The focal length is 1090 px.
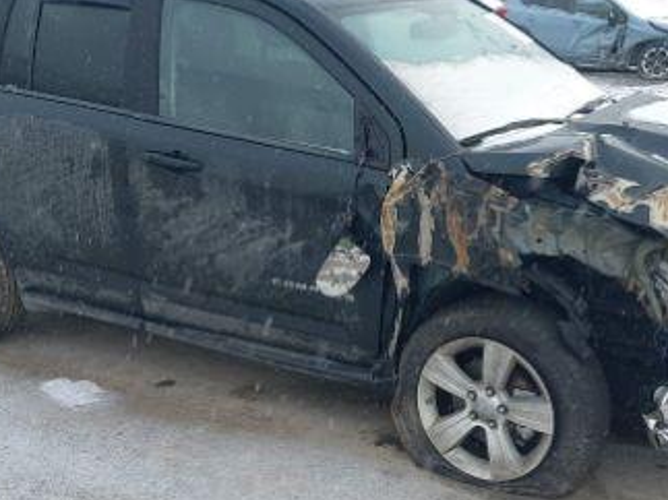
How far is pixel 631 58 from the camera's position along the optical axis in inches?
651

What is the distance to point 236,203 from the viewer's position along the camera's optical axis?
164 inches

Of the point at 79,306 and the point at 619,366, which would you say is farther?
the point at 79,306

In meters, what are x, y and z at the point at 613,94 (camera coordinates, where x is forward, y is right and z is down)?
(4.89, 1.26, -0.71)

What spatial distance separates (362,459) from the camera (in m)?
4.12

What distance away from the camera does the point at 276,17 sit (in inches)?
163

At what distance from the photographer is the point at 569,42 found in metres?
17.2

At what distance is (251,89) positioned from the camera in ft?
13.8

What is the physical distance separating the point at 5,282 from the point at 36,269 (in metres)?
0.28

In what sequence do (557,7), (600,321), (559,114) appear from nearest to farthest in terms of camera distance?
(600,321), (559,114), (557,7)

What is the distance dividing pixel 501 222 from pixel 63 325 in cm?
281

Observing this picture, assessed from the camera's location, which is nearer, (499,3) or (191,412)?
(191,412)

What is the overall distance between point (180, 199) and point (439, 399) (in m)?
1.29

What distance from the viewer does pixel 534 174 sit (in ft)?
11.7

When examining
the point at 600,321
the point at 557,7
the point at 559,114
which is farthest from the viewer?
the point at 557,7

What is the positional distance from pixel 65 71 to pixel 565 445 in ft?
8.49

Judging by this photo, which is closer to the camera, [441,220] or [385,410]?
[441,220]

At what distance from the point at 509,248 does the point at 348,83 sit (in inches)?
34.4

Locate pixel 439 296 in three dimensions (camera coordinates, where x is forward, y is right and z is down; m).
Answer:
(3.84, 0.38, 0.17)

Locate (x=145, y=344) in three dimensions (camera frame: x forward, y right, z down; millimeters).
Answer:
(5339, -919, 461)

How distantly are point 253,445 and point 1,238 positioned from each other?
1592 millimetres

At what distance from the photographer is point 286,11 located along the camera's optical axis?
412 centimetres

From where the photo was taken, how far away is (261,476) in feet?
13.1
